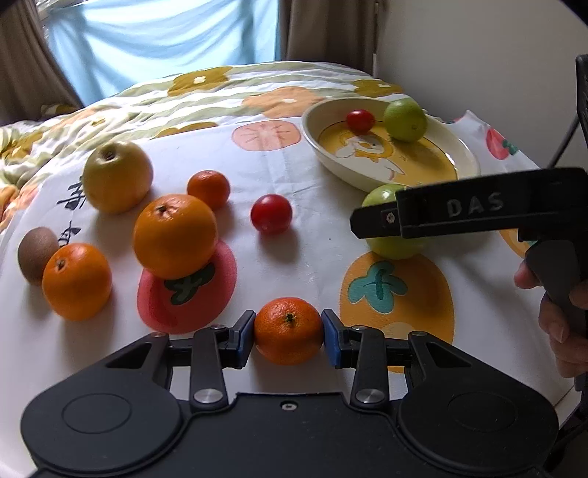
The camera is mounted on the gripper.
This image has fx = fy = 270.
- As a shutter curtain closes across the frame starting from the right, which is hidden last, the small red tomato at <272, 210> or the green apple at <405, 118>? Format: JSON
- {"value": "the small red tomato"}
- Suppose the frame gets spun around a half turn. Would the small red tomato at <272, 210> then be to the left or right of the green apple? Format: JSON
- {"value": "right"}
